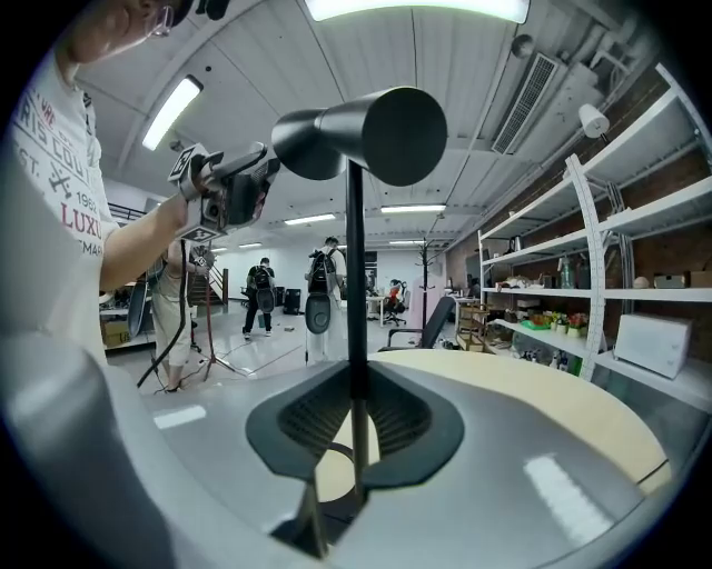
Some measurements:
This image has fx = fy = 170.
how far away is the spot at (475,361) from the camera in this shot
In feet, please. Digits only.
1.9
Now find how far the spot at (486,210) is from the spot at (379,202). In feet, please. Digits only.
7.8
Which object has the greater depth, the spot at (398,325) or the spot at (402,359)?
spot at (398,325)
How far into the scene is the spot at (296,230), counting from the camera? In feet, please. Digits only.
16.2
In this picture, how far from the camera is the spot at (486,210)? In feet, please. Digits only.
9.7
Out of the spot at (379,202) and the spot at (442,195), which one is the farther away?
spot at (379,202)
